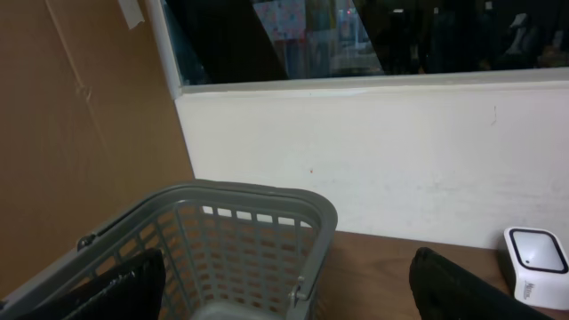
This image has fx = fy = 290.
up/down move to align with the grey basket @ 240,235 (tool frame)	Down by 22.6 cm
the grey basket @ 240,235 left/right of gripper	Left
